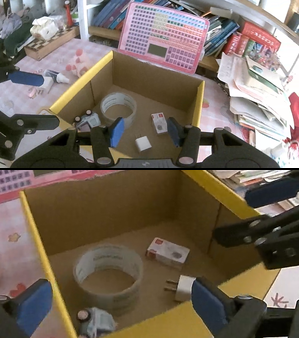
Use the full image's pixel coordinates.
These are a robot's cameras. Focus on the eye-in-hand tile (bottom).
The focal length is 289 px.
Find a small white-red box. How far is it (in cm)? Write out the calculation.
Position in the image: (167, 251)
Opposite edges: (149, 246), (186, 260)
Apparent size = sqrt((186 - 149)**2 + (260 - 246)**2) = 40 px
True size ~ 5.5 cm
Depth = focal length * true size / apparent size = 289 * 5.5 / 40 = 39.7 cm
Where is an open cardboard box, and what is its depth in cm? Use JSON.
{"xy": [210, 187], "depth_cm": 36.7}
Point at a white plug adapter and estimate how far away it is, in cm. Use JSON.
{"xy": [183, 289], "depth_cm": 33.3}
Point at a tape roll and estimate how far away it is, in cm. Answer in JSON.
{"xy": [109, 275], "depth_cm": 37.6}
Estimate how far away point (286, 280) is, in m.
0.370
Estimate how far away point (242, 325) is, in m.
0.078
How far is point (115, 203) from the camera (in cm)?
40.3
